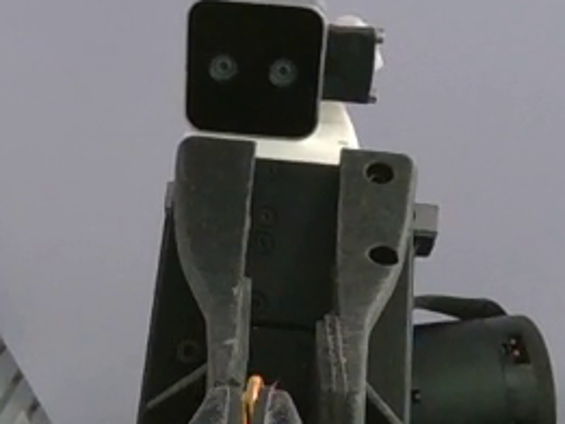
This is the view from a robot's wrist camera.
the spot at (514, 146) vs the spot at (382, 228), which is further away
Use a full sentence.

In this photo, of the spot at (514, 146) and the spot at (382, 228), the more distant one is the spot at (514, 146).

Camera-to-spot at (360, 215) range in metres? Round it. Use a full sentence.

In this image, the depth of the spot at (360, 215) is roughly 0.25 metres.

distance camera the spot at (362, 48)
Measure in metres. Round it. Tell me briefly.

The spot at (362, 48) sits 0.29 metres from the camera.

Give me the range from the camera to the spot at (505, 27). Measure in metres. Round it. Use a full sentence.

From the lens, the spot at (505, 27) is about 0.64 metres away.

